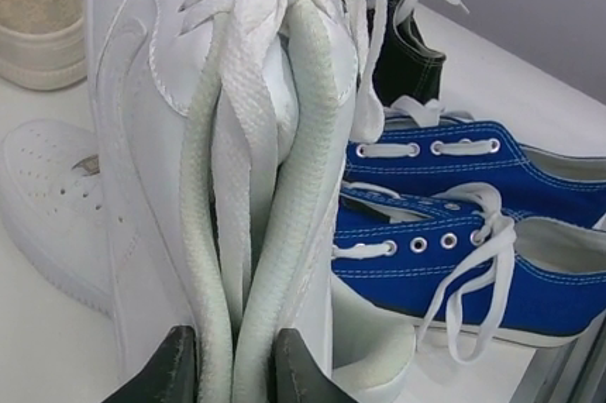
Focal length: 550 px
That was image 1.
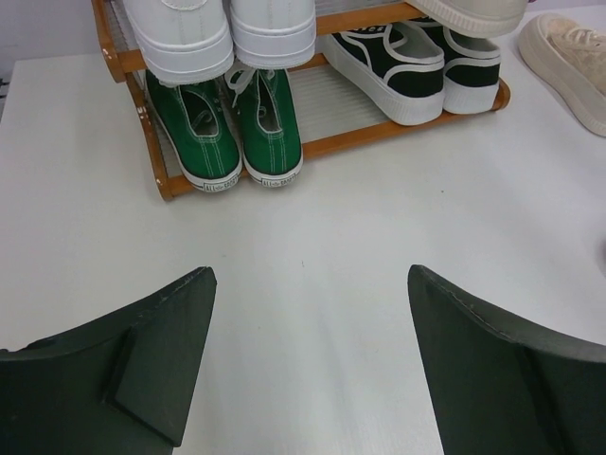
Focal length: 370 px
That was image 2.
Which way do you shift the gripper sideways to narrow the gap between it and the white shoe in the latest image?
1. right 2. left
1.
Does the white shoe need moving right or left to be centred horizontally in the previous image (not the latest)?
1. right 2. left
1.
